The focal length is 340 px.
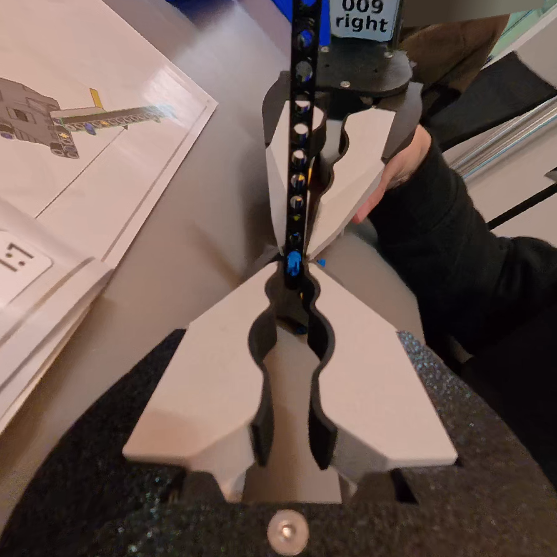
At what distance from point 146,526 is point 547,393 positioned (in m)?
0.35

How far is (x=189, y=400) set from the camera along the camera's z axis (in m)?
0.07

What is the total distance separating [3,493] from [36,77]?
17.5cm

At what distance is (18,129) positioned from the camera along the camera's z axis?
0.491 feet

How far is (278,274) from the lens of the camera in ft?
0.42

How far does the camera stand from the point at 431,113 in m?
1.19

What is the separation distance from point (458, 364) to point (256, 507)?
16.04 inches

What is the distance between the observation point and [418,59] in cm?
104.8

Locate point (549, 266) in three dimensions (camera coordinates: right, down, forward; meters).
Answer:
(0.290, -0.011, 0.349)

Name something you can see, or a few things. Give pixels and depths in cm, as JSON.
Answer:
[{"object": "grey table", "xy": [220, 183], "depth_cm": 22.7}, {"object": "blue pin", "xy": [293, 264], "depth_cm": 14.1}, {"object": "open instruction booklet", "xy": [42, 45], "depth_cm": 18.2}]

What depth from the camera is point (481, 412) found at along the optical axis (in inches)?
2.73

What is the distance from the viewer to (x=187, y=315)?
6.30 inches

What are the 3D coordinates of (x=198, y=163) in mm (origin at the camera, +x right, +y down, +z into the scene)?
(-50, -72, 222)

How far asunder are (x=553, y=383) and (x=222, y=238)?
0.31m

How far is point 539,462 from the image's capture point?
0.25 metres
